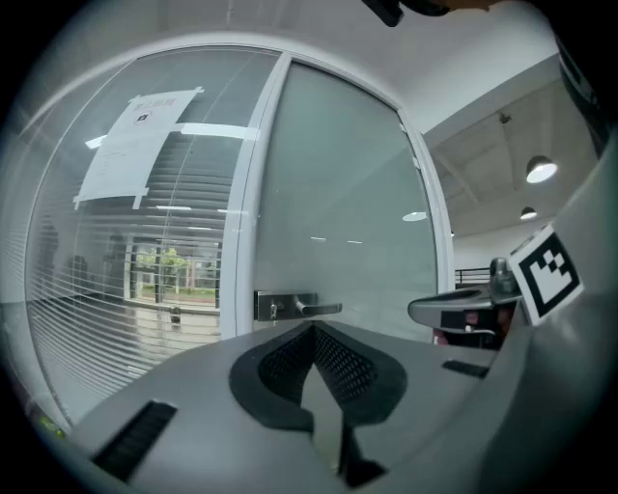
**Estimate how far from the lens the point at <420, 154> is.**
It's about 712 mm away.

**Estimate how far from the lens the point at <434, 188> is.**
It's about 669 mm away.

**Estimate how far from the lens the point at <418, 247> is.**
It's about 715 mm away.

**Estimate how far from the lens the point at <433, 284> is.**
It's about 638 mm away.

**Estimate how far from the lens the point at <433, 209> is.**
It's about 666 mm away.

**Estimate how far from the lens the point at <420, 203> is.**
It's about 712 mm away.

